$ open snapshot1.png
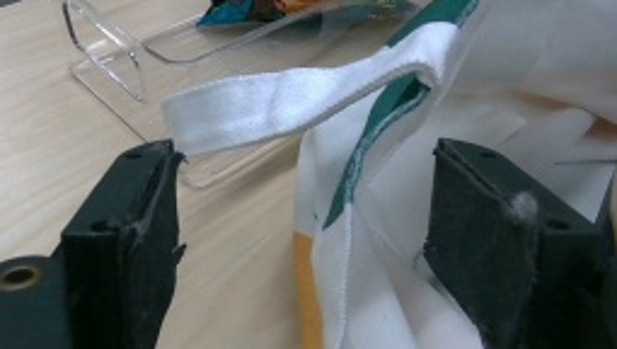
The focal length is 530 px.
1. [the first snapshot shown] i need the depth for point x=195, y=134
161 mm
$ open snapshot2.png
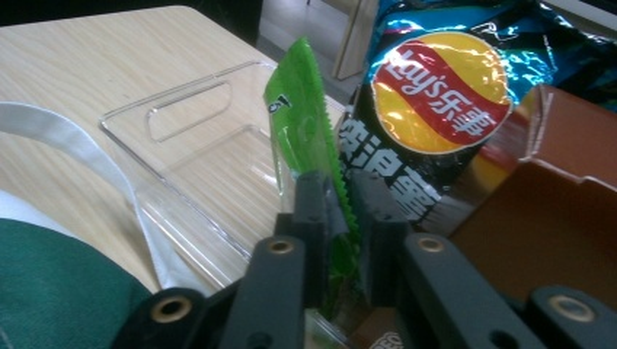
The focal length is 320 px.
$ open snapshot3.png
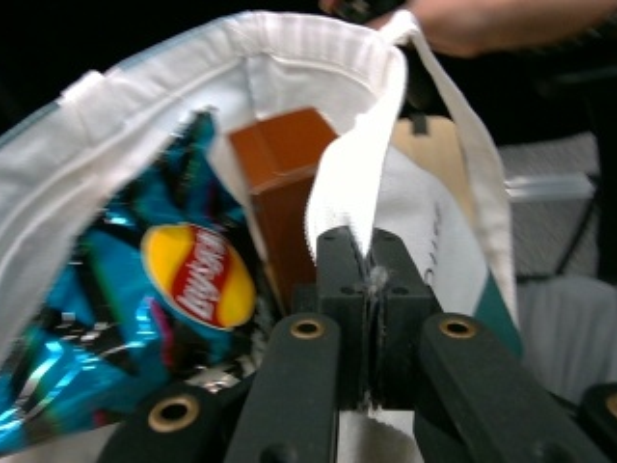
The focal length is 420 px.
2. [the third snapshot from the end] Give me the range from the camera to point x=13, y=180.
266 mm
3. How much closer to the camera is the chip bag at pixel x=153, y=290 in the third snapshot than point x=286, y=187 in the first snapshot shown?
108 mm
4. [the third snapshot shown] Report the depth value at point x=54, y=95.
1256 mm
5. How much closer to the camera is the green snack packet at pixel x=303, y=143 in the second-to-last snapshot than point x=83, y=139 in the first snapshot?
169 mm
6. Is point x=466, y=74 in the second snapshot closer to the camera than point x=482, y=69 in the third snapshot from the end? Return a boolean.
true
